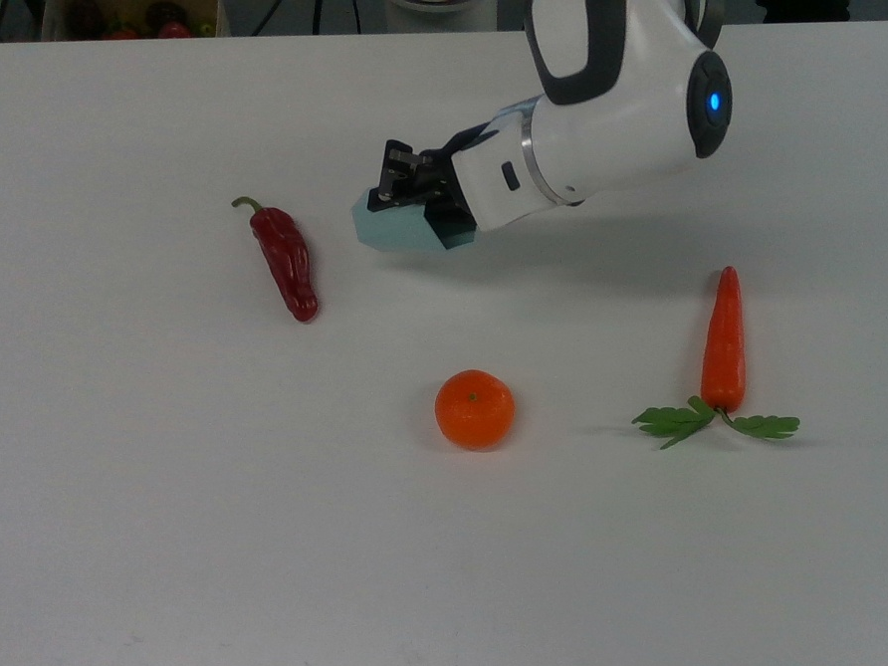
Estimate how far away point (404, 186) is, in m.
0.800
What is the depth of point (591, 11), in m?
0.601
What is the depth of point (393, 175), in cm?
76.6
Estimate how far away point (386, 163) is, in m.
0.751
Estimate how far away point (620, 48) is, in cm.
61.0
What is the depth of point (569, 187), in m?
0.679
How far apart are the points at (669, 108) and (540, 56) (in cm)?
10.4
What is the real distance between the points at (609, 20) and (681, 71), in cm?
6.1
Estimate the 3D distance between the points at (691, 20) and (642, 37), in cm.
8.8
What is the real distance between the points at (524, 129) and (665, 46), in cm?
12.4
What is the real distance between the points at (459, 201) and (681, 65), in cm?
22.8
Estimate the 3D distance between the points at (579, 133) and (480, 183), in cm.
8.1
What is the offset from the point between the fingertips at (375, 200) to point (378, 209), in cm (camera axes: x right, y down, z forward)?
0.4, 1.0, -0.6
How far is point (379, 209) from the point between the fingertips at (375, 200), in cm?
1.2
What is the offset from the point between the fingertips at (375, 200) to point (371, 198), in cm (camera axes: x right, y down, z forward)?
-0.1, 0.2, -1.9
